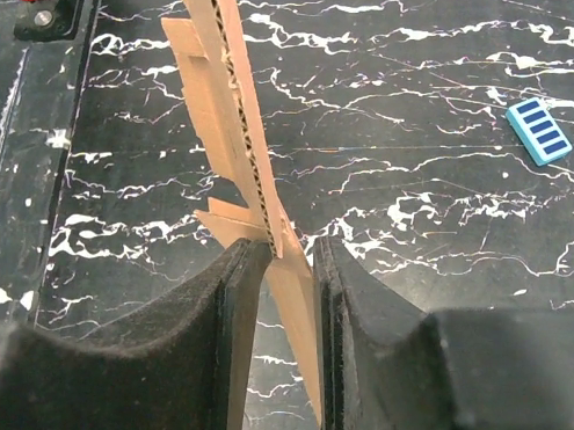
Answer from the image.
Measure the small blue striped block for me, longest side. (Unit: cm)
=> 5.9cm
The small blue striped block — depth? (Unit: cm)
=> 39.5cm
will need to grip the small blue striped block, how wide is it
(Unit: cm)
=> 3.3cm
